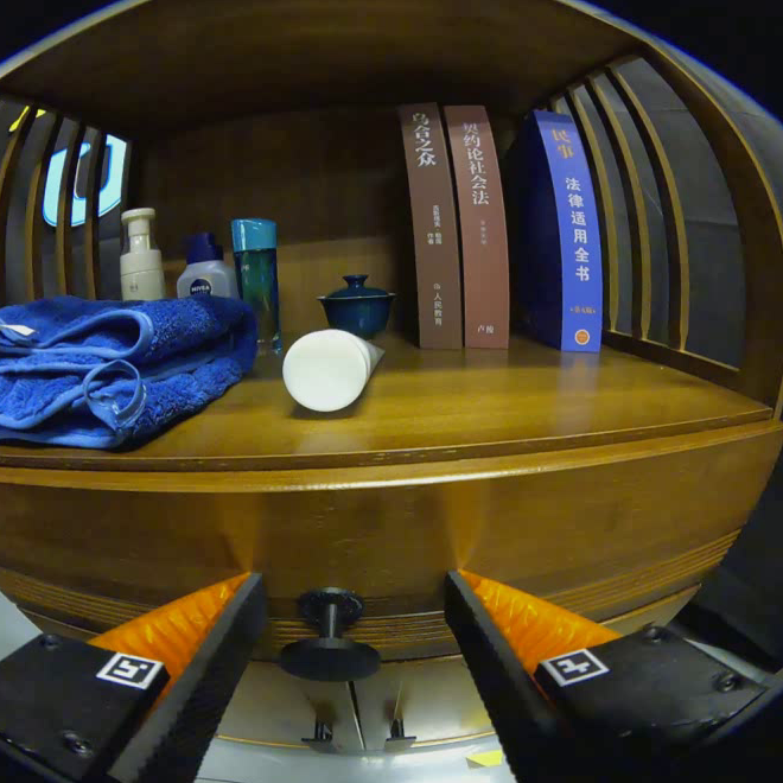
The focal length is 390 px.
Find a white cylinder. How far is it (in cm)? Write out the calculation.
Location: (329, 360)
Edges: (291, 348), (362, 389)
Apparent size = √((362 - 291)² + (389 - 348)²) = 82 px
True size ≈ 3.5 cm
Depth = focal length · true size / apparent size = 390 · 3.5 / 82 = 16.6 cm
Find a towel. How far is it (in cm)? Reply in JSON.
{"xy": [96, 371], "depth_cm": 12.5}
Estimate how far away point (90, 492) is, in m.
0.118
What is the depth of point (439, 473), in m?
0.121
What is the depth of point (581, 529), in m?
0.127
